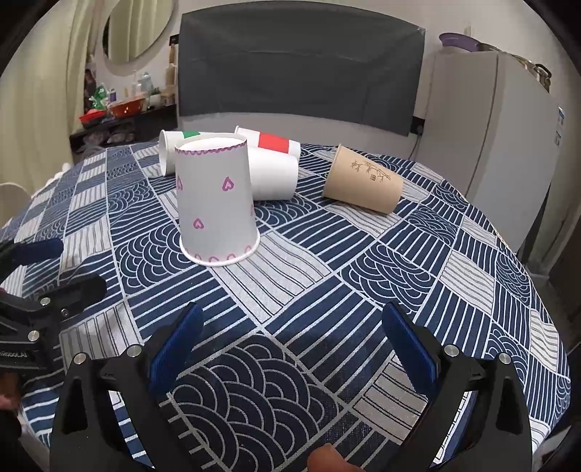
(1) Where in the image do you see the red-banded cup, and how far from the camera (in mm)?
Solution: (271, 141), 269 millimetres
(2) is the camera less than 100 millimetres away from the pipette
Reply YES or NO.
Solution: I don't see any pipette in this image.
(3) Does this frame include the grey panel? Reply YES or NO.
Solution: YES
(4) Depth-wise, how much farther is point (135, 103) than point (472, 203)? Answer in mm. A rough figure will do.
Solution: Around 110 millimetres deeper.
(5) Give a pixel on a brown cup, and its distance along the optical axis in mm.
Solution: (364, 183), 228 millimetres
